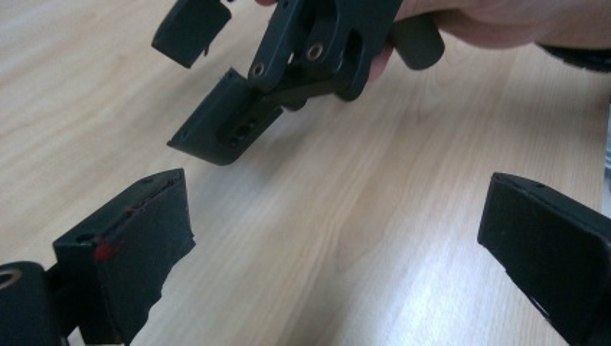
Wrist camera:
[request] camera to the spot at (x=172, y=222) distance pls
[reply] About 0.082 metres.
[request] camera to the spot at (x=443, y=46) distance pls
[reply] About 0.186 metres.
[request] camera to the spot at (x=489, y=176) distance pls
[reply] About 0.206 metres.
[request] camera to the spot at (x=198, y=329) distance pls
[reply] About 0.148 metres.
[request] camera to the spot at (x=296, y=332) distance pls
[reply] About 0.150 metres.
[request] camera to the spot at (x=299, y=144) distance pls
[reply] About 0.210 metres.
